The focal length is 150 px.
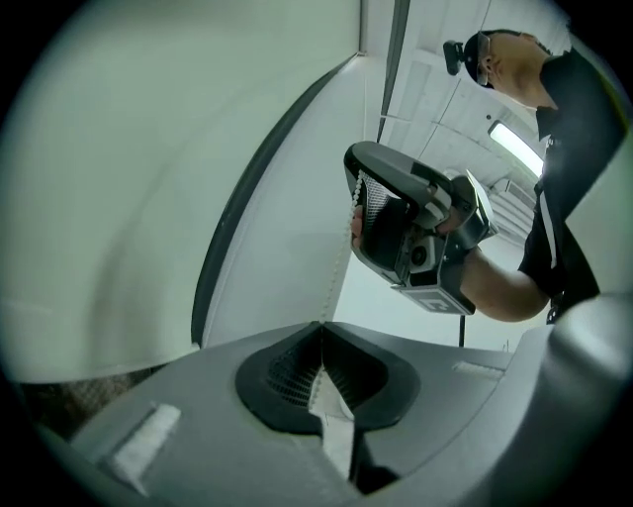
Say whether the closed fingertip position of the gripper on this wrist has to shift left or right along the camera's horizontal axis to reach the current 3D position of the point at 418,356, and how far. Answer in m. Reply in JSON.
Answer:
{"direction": "right", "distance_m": 0.039}

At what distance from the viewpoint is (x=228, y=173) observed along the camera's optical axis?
0.845 feet

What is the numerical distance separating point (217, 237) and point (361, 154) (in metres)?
0.274

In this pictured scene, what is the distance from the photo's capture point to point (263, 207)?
0.296m

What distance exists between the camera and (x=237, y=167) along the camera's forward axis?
0.268m

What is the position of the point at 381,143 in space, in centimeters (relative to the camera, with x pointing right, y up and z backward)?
(72.2, 121.0, -138.8)

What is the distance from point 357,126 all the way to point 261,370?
1.692 ft

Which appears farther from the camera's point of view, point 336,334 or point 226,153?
point 226,153

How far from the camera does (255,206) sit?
29.6 cm

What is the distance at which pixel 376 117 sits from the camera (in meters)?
0.331

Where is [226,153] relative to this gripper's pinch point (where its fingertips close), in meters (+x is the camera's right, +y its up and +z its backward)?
(-0.192, 0.253, -0.139)

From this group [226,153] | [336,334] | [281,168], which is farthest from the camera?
[281,168]

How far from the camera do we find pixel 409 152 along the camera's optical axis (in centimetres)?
148.6

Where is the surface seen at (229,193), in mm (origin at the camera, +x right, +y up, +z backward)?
(-174, 115, -265)

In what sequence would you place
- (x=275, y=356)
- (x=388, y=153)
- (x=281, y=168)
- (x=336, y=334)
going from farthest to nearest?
(x=281, y=168) → (x=388, y=153) → (x=336, y=334) → (x=275, y=356)

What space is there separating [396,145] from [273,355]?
2.200m

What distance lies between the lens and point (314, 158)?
32.1cm

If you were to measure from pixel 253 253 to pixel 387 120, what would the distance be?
172.4 cm

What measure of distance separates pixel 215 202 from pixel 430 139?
2112 millimetres

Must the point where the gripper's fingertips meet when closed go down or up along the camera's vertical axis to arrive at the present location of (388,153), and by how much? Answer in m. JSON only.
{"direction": "up", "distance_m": 0.135}

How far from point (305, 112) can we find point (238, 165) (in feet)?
0.999

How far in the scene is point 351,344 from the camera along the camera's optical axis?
0.236 ft

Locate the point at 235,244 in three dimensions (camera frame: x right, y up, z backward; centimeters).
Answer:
(-16.4, 1.4, -28.2)

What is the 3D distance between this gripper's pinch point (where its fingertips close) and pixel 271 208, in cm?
25.5

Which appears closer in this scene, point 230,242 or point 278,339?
point 278,339

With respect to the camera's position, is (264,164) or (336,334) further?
(264,164)

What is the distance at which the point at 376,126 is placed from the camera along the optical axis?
323mm
